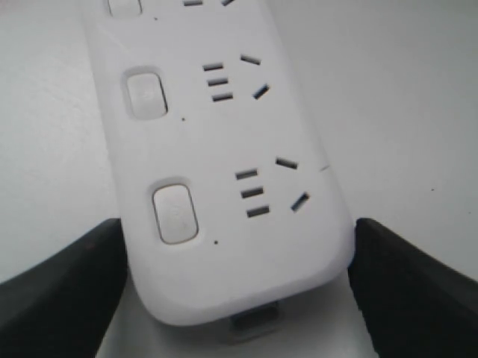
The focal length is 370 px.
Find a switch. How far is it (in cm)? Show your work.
Pixel: (174, 213)
Edges: (168, 185), (181, 242)
Apparent size = √((181 − 168)² + (242 − 185)²) = 58 px
Real size ≈ 1.6 cm
Distance = focal length × real size ÷ apparent size = 370 × 1.6 ÷ 58 = 10.2 cm
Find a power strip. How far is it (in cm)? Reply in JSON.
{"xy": [223, 141], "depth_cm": 10.8}
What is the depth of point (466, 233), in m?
0.149
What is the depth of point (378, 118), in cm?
16.3
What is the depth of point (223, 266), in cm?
9.5
